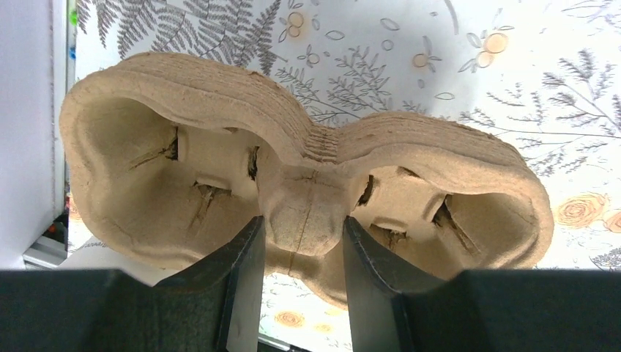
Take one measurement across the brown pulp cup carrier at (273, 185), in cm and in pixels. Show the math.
Real size ≈ 20.6 cm
Opposite edges: (61, 133), (543, 253)
Apparent size = √((543 - 61)² + (253 - 133)²) = 497 px
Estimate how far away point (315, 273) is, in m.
0.16
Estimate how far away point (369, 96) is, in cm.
20.6
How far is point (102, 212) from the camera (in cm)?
14.6
